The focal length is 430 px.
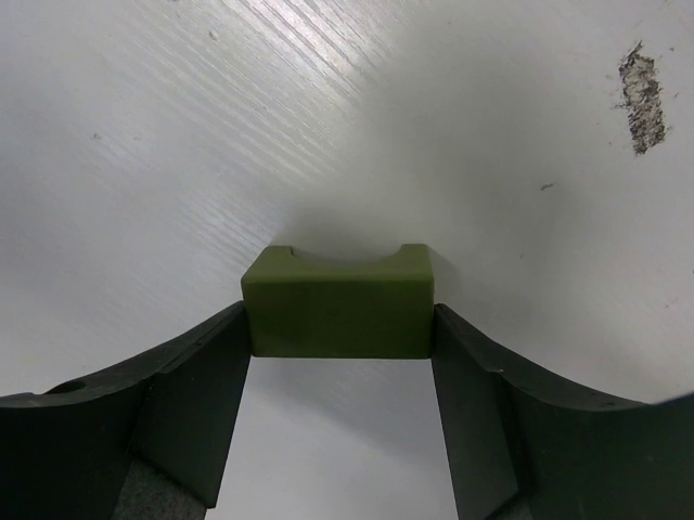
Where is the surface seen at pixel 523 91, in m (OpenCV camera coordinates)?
(0.052, -0.051, 0.132)

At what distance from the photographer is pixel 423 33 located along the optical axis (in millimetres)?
128

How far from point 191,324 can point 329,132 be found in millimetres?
96

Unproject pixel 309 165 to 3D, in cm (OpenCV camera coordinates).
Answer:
(-1.6, -3.1, 14.6)

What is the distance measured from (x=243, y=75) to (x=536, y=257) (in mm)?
117

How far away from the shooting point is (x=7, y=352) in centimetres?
18.8

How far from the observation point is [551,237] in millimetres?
148

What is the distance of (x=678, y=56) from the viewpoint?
0.12 m

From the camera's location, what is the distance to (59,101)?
0.14 metres

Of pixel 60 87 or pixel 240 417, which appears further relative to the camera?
pixel 240 417

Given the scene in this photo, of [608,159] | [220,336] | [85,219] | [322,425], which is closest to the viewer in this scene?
[220,336]

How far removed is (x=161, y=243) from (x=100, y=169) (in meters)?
0.03

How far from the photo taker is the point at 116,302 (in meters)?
0.17

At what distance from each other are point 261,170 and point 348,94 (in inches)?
1.54

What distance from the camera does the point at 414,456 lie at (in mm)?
190

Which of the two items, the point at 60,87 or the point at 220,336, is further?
the point at 60,87

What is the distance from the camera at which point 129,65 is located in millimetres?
138

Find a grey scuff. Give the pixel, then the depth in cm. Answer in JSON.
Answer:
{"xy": [642, 81], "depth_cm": 12.8}
